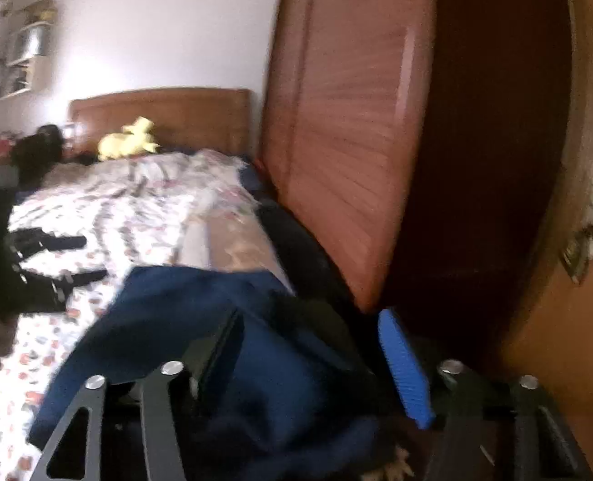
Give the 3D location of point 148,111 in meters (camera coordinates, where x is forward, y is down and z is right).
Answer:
(1.673, -0.930, -1.084)

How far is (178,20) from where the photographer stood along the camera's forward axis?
1480 millimetres

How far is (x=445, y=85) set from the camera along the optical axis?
324 mm

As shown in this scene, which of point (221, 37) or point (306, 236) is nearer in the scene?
point (306, 236)

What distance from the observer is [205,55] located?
168.4cm

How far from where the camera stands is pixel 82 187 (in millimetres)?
1196

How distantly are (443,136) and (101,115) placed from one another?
7.259 feet

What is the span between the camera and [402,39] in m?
0.36

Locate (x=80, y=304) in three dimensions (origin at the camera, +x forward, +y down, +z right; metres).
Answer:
(0.458, 0.136, -0.467)

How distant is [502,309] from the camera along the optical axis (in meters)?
0.69

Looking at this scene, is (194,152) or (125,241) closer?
(125,241)

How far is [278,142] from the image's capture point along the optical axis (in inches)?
50.32

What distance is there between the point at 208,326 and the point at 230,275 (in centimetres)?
11.2

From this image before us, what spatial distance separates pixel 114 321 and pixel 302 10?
1297 mm

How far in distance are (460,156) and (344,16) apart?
1.657 feet

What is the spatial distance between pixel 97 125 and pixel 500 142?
231.0 cm

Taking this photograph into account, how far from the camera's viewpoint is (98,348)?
0.16 m

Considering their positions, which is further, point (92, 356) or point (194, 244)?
point (194, 244)

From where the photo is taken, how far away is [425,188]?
398 millimetres

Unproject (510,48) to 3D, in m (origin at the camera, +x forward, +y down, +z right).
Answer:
(0.309, -0.363, 0.392)

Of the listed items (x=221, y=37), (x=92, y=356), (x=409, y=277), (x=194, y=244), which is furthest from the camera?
(x=221, y=37)

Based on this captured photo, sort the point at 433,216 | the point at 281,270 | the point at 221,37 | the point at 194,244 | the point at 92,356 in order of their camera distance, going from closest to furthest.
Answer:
the point at 92,356 → the point at 433,216 → the point at 281,270 → the point at 194,244 → the point at 221,37

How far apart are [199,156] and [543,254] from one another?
1801mm
